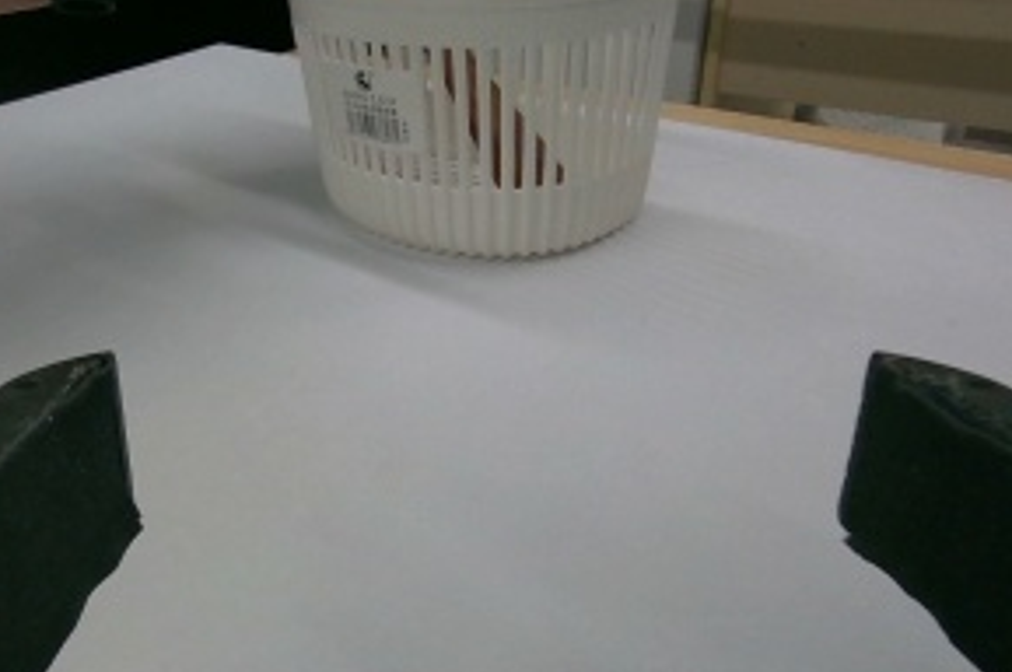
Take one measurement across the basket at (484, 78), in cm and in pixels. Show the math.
Real size ≈ 13.7 cm
Opposite edges: (311, 121), (659, 80)
Size in the image = √((659 − 311)² + (121 − 80)²) = 350 px
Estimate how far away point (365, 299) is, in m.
0.285
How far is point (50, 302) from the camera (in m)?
0.296
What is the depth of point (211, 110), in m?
0.505
